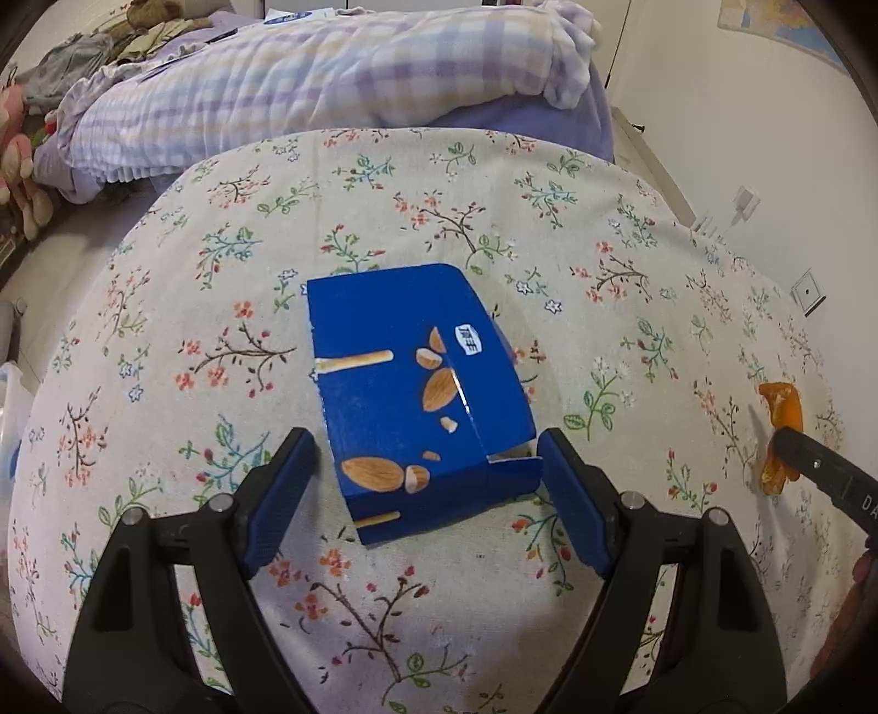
| camera depth of the checked purple quilt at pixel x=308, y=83 | 26.2 cm |
| true width of the blue snack box | 7.0 cm |
| farther item, the blue snack box vs the floral tablecloth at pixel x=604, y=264 | the floral tablecloth |
